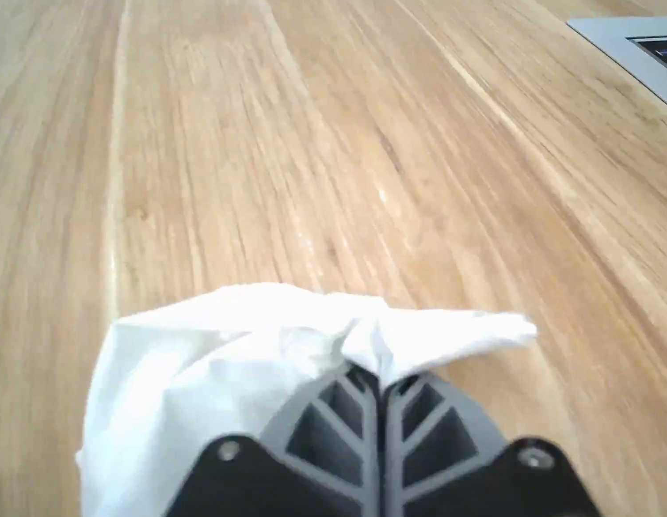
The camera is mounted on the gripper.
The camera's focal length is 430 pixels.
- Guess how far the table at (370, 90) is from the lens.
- 200 mm
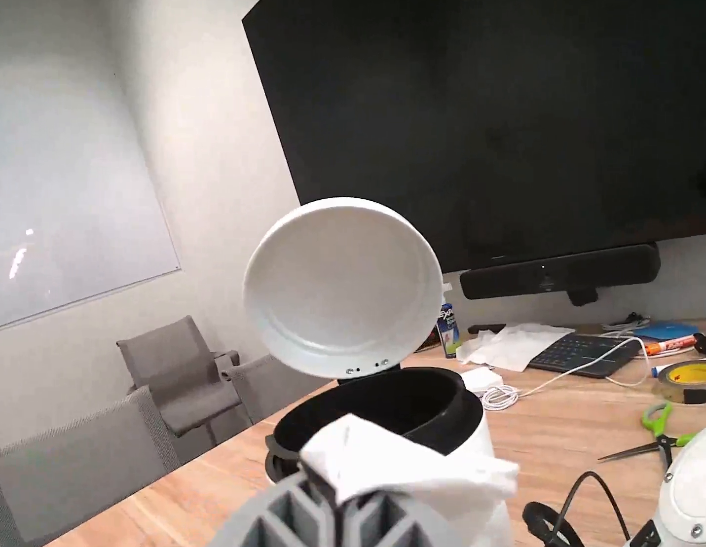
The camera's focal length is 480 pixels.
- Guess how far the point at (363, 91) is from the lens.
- 1315 mm
